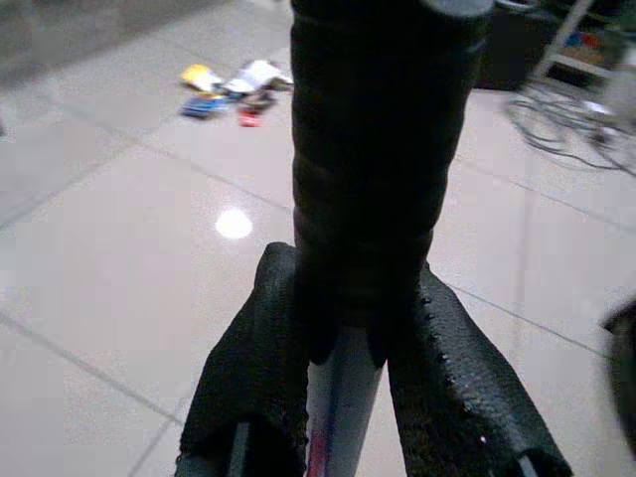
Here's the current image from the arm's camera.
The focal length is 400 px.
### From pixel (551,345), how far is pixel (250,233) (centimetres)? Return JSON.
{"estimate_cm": 77.0}

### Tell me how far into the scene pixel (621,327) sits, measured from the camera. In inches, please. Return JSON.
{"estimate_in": 37.5}

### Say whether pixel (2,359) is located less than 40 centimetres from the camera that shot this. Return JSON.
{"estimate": false}

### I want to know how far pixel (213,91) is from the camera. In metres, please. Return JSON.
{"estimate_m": 1.362}

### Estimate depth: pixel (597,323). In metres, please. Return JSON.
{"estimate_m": 1.010}

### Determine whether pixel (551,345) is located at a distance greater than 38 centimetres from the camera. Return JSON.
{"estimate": true}

